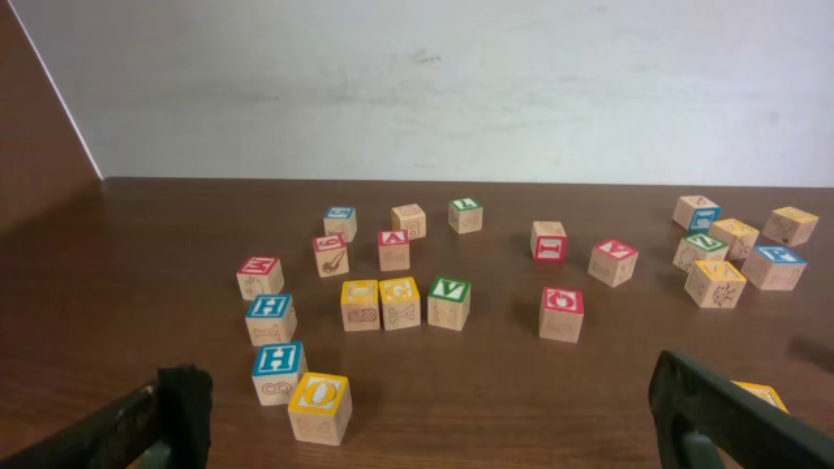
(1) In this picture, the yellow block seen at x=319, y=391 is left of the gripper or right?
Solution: For the yellow block seen at x=319, y=391, it's left.
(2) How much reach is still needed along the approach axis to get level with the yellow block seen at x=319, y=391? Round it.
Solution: 12 centimetres along the approach axis.
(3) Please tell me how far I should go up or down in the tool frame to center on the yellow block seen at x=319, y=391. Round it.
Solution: The gripper should go 13 centimetres down.
